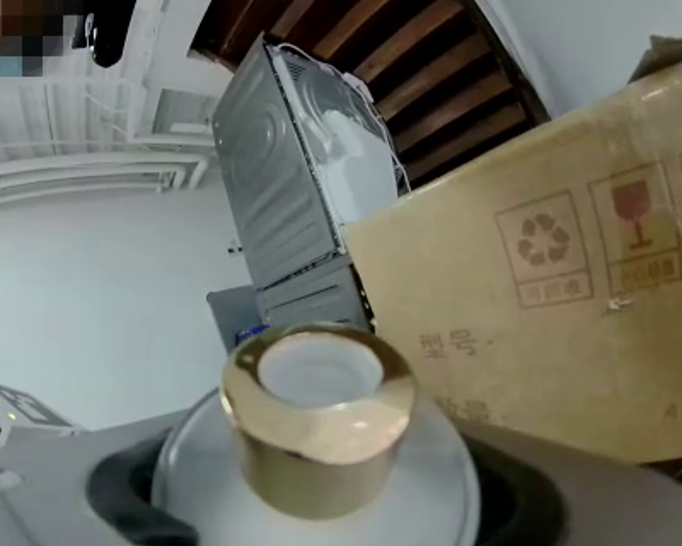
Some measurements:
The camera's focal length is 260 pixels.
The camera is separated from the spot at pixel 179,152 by 187.1 centimeters.
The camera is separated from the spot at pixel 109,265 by 163.2 centimeters.
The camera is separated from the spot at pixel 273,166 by 77.4 centimeters.
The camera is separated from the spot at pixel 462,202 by 17.4 centimeters.
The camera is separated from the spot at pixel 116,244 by 170.8 centimeters.
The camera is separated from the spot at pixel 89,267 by 151.2 centimeters.
